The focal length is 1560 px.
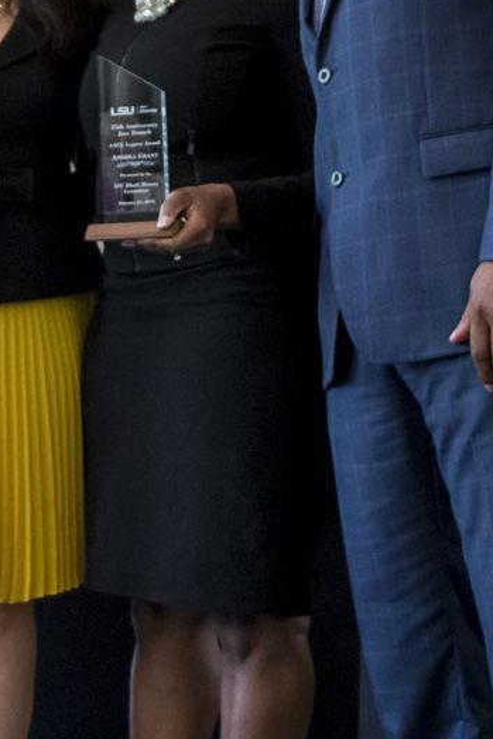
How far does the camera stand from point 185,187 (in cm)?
170

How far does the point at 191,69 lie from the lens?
68.6 inches

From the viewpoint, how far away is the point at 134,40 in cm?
180

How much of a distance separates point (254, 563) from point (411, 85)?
559 mm

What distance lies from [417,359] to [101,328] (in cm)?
52

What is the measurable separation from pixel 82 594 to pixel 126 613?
0.26ft

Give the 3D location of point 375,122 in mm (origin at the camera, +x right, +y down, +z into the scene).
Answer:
(123, -236, 1479)

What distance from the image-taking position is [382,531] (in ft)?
5.08

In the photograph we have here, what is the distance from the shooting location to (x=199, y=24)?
5.79ft

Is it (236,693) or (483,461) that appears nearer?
(483,461)

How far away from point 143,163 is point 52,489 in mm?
435

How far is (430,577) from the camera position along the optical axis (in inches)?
60.7

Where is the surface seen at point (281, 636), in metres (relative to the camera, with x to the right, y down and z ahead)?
(0.04, 0.29, 1.73)

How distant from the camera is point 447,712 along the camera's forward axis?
61.4 inches

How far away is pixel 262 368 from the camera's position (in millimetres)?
1739

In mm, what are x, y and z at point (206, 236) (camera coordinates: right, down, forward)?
(-41, -138, 1613)

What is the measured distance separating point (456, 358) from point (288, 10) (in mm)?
541

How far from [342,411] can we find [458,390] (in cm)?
19

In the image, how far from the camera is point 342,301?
154cm

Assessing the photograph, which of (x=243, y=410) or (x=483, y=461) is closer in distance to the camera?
(x=483, y=461)

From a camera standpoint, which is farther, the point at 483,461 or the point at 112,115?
the point at 112,115
